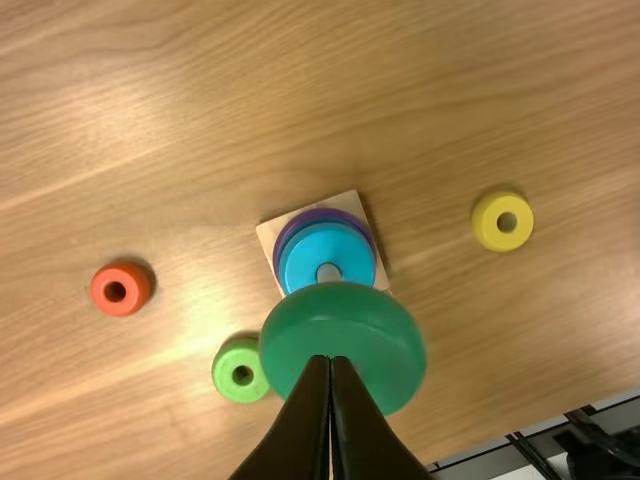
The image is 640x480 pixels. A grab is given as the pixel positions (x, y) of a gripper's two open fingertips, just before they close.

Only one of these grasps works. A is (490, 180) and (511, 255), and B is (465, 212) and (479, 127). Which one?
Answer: A

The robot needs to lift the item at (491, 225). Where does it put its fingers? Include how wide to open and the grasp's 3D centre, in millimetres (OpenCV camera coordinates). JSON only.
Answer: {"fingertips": [[489, 261], [506, 180]], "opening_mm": 69, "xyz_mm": [146, -14, 327]}

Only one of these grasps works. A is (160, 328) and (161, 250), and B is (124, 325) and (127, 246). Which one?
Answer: B

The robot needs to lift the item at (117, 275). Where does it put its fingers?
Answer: [[103, 252], [146, 320]]

